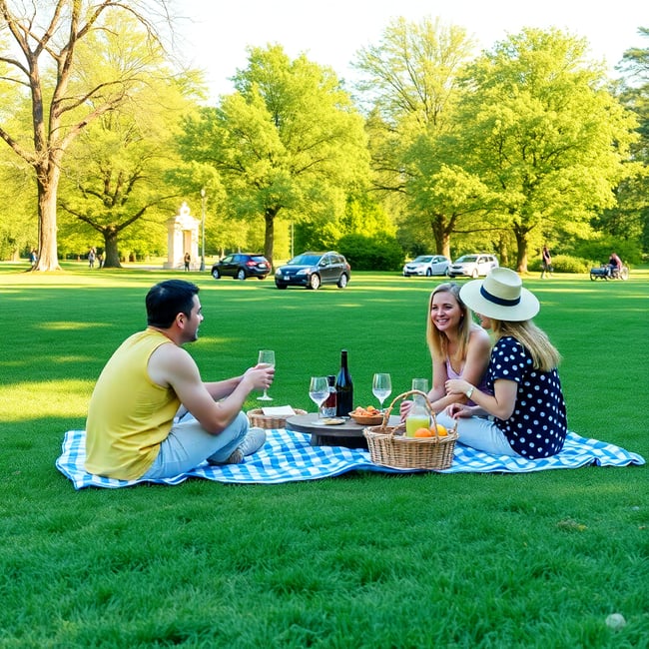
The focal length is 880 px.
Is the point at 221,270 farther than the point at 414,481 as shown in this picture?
Yes

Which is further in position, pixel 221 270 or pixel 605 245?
pixel 605 245

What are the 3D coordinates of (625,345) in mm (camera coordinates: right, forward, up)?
(5097, 14844, -363)

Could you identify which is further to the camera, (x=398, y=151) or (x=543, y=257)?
(x=398, y=151)

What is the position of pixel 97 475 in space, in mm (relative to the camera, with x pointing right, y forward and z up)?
(-1489, 5746, -991)

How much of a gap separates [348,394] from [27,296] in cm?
2149

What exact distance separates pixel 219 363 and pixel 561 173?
44943mm

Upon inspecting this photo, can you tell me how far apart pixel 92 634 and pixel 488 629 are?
4.85 feet

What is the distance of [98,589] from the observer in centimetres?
369

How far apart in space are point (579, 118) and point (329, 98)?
1594 centimetres

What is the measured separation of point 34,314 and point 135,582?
17.2 meters

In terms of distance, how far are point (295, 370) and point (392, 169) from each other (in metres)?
56.2

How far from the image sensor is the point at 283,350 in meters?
13.9

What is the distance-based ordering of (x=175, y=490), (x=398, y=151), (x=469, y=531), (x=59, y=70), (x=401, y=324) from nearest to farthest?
(x=469, y=531), (x=175, y=490), (x=401, y=324), (x=59, y=70), (x=398, y=151)

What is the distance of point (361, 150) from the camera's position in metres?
59.1

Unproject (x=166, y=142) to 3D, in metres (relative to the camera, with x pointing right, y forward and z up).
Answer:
(-10.61, 58.78, 12.22)

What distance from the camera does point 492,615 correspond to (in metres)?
3.38

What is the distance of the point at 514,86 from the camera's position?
53969 mm

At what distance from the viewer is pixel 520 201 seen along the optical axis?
53.6 metres

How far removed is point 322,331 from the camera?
55.0 ft

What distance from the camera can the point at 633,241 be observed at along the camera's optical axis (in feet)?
223

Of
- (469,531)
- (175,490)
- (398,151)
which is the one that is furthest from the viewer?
(398,151)

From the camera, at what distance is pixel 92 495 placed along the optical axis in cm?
541
